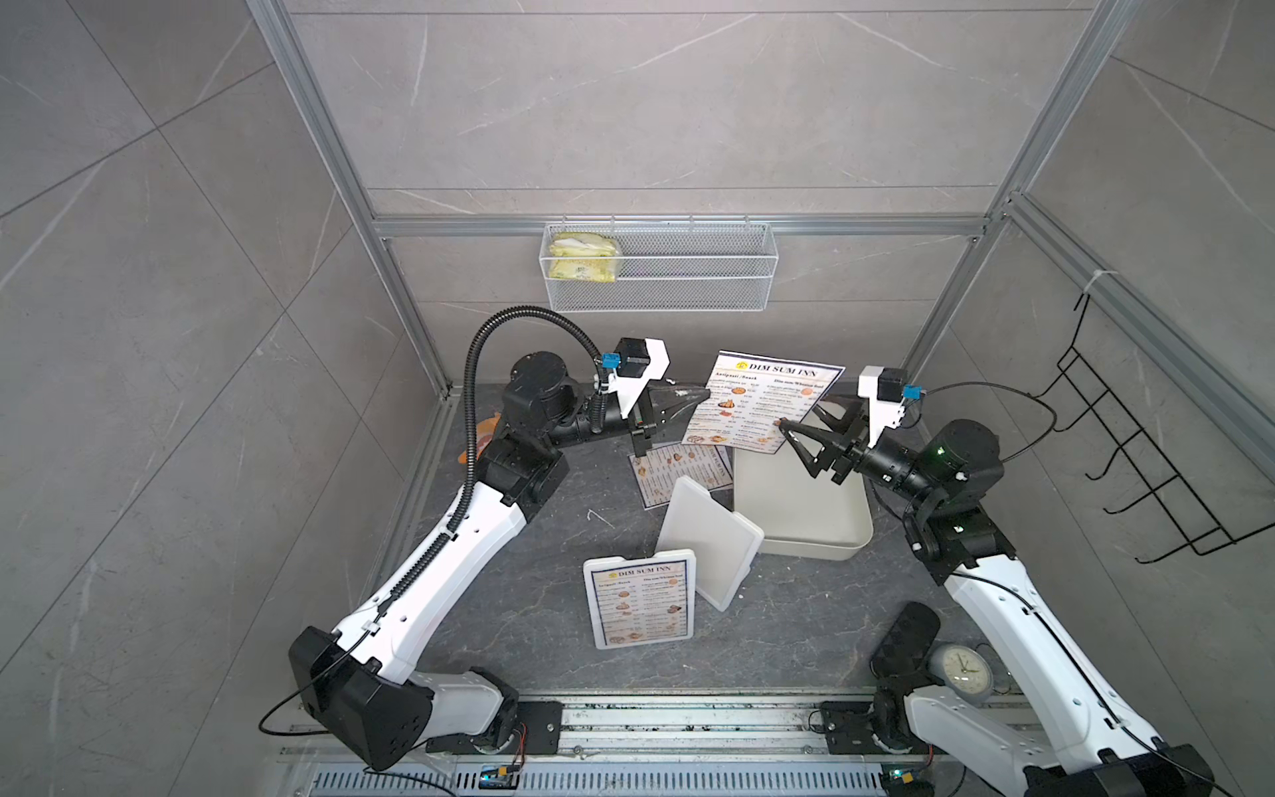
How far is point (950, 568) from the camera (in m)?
0.51
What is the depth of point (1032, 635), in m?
0.45
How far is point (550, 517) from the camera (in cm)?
99.6
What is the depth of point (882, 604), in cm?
88.0
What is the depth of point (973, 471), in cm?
48.6
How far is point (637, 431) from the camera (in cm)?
51.9
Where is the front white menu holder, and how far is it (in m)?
(651, 599), 0.763 m
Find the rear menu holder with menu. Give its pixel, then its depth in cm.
(726, 542), 75.2 cm
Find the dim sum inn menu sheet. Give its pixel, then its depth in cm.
(645, 602), 76.7 cm
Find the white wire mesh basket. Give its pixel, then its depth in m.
(728, 271), 0.906 m
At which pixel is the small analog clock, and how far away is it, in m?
(961, 669), 0.768 m
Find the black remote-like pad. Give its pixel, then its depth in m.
(908, 645), 0.805 m
